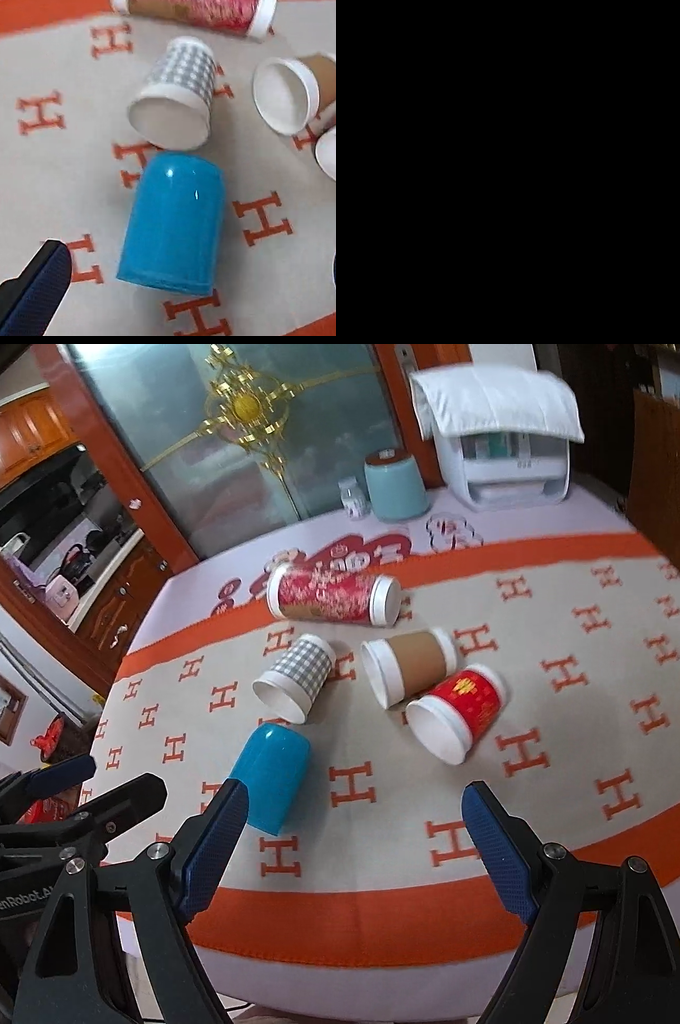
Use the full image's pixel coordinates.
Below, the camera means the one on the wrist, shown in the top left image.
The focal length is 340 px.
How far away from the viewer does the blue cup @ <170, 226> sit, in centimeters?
The blue cup @ <170, 226> sits about 24.1 centimeters away.
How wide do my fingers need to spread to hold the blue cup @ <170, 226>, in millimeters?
My estimate is 71 millimeters.
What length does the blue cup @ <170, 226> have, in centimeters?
Probably 10.5 centimeters.
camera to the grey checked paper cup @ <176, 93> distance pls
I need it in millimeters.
I'd say 271 millimeters.
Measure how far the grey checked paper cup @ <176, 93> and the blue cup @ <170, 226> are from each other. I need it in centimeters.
roughly 10.5 centimeters
